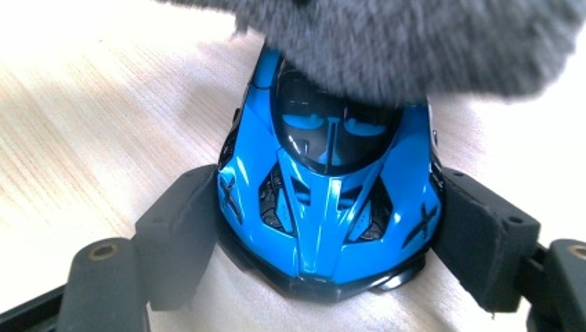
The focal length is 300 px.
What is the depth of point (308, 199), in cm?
8.5
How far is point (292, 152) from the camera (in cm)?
9.2
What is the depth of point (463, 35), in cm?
7.6
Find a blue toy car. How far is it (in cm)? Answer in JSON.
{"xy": [331, 183], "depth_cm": 8.6}
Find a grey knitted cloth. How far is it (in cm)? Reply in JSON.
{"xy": [387, 51], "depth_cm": 8.6}
